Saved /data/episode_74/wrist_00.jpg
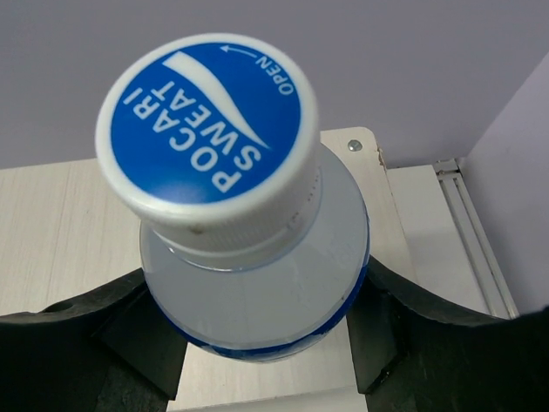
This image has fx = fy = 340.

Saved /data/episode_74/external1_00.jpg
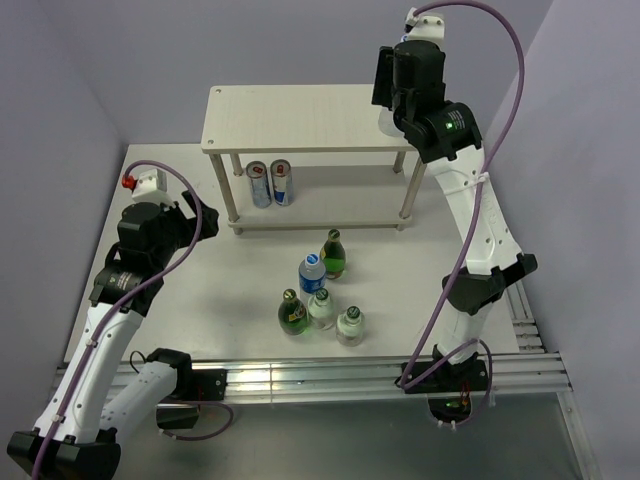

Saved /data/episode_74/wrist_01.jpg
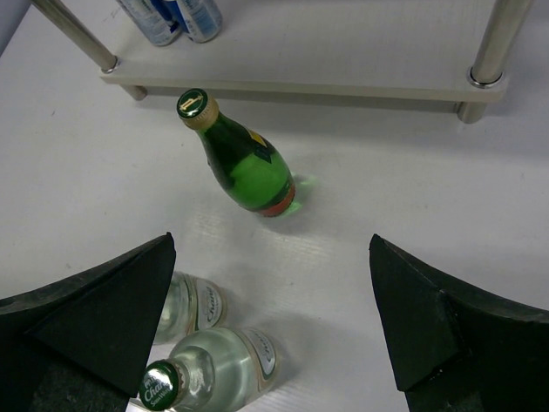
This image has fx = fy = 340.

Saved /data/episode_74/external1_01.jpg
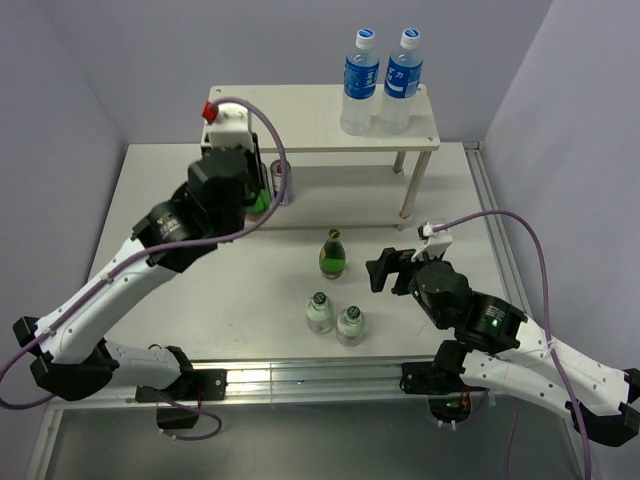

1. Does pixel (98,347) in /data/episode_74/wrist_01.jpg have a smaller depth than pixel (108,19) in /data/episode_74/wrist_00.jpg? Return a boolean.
true
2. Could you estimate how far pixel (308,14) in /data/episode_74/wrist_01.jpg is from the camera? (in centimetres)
39.9 cm
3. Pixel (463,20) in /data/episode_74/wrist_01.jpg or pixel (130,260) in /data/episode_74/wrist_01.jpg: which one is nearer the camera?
pixel (130,260) in /data/episode_74/wrist_01.jpg
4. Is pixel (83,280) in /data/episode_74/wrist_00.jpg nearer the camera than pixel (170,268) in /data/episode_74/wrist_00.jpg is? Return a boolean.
false
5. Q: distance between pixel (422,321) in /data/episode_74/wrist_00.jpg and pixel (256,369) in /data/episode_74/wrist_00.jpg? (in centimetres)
18.4 cm
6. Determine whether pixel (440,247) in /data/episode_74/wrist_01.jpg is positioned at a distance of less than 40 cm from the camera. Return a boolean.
true
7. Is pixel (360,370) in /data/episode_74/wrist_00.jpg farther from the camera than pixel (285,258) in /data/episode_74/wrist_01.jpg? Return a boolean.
false
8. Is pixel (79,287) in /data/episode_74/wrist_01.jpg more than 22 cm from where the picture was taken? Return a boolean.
false
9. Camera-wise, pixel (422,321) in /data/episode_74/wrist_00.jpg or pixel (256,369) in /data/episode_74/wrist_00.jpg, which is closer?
pixel (422,321) in /data/episode_74/wrist_00.jpg
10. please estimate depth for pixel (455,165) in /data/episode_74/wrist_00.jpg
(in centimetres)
69.7 cm
